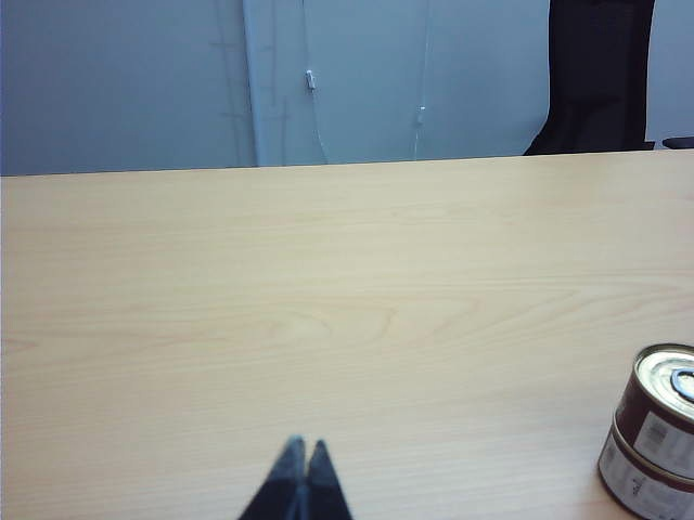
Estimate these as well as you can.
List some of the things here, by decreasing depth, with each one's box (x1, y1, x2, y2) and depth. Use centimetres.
black office chair: [526, 0, 655, 155], 138.0 cm
brown tin can: [599, 425, 694, 520], 23.5 cm
brown tin can: [615, 343, 694, 479], 22.7 cm

